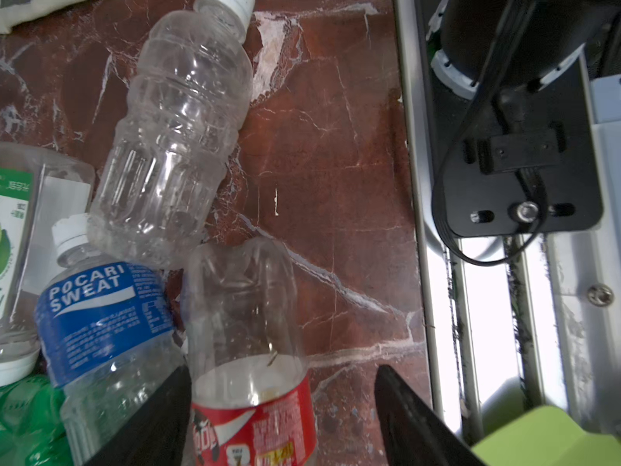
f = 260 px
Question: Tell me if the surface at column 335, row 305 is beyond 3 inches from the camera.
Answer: yes

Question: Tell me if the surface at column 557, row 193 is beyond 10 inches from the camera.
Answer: no

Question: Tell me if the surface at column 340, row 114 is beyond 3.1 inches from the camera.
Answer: yes

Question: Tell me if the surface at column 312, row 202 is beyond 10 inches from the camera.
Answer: no

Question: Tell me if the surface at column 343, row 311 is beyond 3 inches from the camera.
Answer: yes

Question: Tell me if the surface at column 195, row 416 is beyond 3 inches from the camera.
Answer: yes

